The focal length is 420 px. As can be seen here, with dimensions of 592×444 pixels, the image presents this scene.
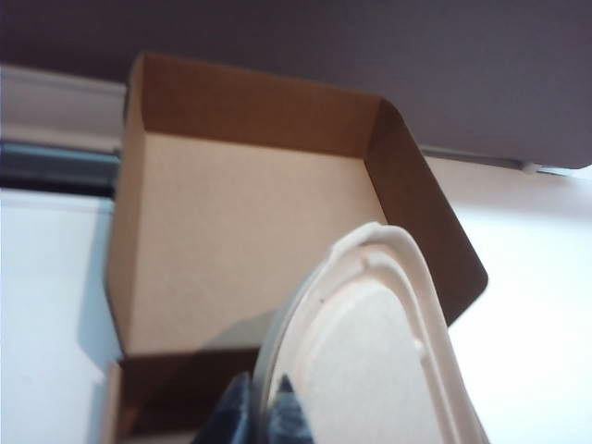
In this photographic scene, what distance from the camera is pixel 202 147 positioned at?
340 millimetres

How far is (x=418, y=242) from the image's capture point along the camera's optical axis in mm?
332

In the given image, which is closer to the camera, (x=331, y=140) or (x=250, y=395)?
(x=250, y=395)

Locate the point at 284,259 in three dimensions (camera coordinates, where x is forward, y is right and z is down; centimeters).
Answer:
(29.4, -1.4, 2.6)

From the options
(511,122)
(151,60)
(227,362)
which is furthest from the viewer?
(511,122)

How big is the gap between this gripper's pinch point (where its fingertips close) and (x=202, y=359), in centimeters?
15.1

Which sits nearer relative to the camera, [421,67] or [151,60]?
[151,60]

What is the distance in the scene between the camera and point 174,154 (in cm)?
32.7

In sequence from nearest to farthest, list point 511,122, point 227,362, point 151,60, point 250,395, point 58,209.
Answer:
point 250,395 < point 227,362 < point 151,60 < point 58,209 < point 511,122

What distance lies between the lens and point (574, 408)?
36.1 centimetres

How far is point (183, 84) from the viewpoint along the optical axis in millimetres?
314

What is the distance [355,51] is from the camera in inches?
16.50

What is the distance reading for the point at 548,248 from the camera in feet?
1.707

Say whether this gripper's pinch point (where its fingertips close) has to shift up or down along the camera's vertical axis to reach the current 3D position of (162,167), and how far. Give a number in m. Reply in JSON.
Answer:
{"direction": "up", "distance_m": 0.079}

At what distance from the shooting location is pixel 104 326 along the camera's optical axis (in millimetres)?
285

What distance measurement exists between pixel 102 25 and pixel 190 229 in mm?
217

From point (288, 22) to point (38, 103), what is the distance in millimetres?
238

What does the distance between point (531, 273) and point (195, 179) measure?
0.383m

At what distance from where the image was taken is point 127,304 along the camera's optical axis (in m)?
0.234

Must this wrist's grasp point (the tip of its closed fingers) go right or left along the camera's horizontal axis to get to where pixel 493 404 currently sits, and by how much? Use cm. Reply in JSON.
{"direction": "right", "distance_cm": 16.1}

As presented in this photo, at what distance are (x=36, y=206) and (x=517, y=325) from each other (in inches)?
17.35

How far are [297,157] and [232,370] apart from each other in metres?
0.189

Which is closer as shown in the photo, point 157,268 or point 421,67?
point 157,268

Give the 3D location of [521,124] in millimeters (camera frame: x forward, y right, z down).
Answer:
(567, 292, -133)

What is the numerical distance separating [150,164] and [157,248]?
7.8 cm

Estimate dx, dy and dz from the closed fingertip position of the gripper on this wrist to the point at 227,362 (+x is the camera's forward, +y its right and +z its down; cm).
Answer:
(14.6, -3.5, 4.2)

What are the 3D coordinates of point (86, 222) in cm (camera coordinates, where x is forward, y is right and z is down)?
(33.8, -17.4, -0.1)
